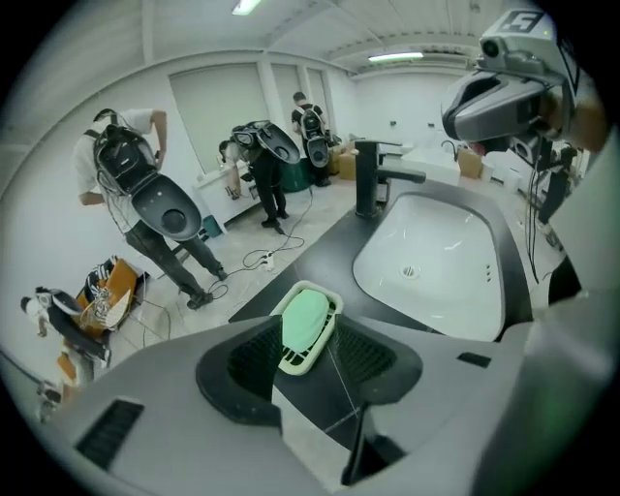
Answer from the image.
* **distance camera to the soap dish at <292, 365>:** 0.5 feet
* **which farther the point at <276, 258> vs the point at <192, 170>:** the point at <192, 170>
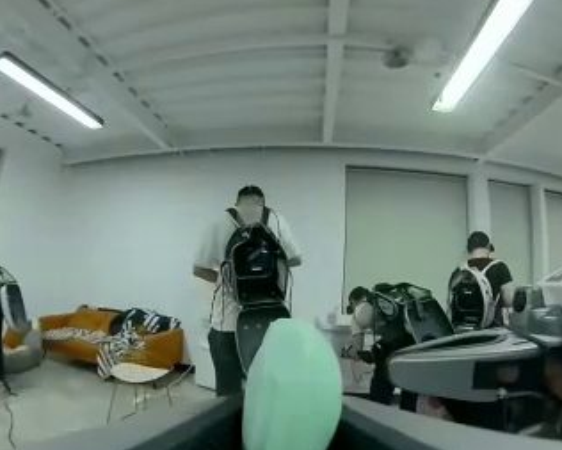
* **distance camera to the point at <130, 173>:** 11.3 feet
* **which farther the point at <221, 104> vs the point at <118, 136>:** the point at <118, 136>
